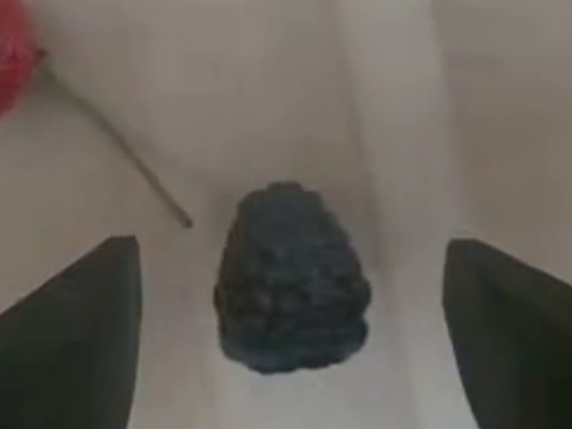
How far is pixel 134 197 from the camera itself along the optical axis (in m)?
0.12

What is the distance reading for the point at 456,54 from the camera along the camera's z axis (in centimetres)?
12.0

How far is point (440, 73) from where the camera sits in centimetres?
12.1

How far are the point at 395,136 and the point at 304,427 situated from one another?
52 mm

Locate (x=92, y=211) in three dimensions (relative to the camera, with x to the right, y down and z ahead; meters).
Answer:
(-0.032, -0.001, 0.121)

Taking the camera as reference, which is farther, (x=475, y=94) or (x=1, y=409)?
(x=475, y=94)

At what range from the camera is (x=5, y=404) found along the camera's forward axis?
64mm

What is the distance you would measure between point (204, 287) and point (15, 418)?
61 mm

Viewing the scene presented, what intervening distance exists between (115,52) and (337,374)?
65mm

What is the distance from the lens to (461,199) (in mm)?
126

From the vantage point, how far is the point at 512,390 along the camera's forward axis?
90mm

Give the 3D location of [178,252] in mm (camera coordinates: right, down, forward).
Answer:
(-18, 6, 124)

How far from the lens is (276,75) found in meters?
0.12

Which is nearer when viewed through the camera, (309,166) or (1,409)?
(1,409)

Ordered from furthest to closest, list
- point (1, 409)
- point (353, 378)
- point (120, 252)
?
point (353, 378), point (120, 252), point (1, 409)

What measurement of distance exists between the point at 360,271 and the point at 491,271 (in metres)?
0.03

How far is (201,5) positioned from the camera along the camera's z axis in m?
0.12

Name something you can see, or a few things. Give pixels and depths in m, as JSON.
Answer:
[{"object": "dark berry", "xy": [293, 278], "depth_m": 0.110}]
